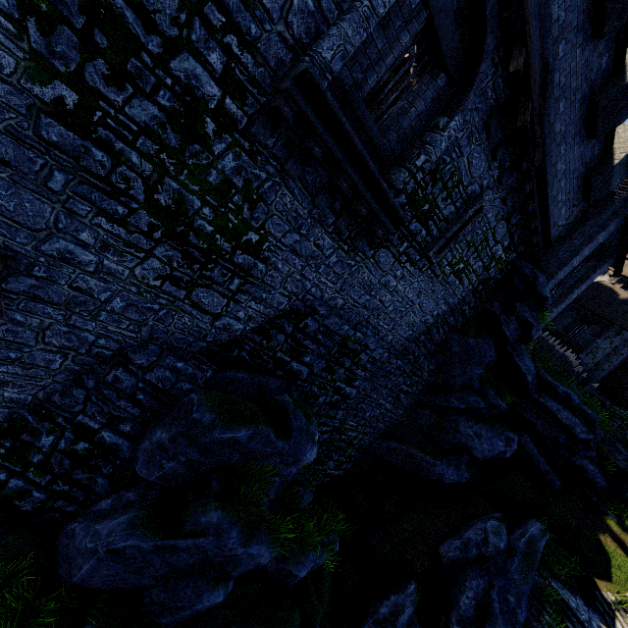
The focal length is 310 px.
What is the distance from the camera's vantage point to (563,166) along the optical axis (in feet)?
32.4

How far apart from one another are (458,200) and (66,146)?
9104 millimetres

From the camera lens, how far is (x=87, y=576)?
6035mm

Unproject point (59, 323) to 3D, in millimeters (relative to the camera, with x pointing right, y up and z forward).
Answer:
(-4828, -177, 5953)

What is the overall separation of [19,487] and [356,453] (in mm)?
11546

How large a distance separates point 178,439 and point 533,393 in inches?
656

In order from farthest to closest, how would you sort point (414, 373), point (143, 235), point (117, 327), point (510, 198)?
point (414, 373) → point (510, 198) → point (117, 327) → point (143, 235)

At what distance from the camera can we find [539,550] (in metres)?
12.1

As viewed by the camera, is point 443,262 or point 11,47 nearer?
point 11,47

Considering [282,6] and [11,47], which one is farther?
[282,6]

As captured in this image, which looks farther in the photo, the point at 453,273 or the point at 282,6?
the point at 453,273

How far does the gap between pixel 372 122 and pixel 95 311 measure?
6933 mm

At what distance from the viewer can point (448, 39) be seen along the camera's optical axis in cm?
656

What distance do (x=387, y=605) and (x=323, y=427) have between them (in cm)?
691

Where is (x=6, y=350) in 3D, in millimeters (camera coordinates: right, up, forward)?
(-5683, -680, 5801)

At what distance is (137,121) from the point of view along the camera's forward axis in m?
4.76

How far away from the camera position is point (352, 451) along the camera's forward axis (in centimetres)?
1400

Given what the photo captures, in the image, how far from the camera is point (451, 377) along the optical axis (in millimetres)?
14234

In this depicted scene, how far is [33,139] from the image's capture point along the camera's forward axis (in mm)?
4359

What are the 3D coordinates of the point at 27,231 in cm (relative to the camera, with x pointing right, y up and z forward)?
(-448, 130, 492)

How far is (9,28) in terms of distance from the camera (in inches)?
147

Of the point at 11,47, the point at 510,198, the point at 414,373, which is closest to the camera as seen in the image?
the point at 11,47

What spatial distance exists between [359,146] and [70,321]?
21.3 ft
